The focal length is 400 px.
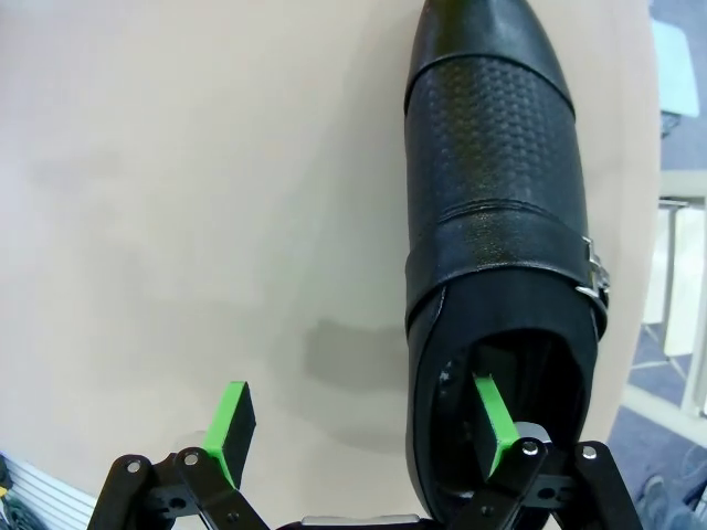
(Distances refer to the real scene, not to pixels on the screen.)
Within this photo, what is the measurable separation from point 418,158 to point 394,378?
0.121 metres

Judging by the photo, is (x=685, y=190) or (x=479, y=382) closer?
(x=479, y=382)

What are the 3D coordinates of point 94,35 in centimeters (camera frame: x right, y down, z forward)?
(-18.2, -16.6, 20.3)

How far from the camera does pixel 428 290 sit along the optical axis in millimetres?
124

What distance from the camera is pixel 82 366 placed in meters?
0.244

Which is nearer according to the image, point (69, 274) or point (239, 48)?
point (239, 48)

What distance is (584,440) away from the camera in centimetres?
21.0

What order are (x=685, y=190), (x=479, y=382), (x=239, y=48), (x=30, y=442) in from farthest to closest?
(x=685, y=190) > (x=30, y=442) > (x=239, y=48) > (x=479, y=382)

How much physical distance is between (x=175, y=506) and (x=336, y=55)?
0.694 feet

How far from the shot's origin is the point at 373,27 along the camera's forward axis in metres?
0.187

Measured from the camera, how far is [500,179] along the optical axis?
12.7cm

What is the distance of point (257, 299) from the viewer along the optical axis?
8.60 inches

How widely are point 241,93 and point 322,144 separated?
0.184 feet

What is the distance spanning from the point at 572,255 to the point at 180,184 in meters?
0.201

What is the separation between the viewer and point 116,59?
0.205 metres

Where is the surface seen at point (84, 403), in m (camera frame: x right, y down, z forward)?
(-0.209, 0.101, 0.250)

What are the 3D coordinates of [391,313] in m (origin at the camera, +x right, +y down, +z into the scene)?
(0.020, 0.021, 0.211)

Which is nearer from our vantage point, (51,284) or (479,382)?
(479,382)

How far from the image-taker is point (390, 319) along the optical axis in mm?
212

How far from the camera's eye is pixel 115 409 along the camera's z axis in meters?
0.246

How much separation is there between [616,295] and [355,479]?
19.4 centimetres

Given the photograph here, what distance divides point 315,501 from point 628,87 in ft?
1.063

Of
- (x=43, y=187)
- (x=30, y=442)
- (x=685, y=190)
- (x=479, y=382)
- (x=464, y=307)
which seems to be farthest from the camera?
(x=685, y=190)
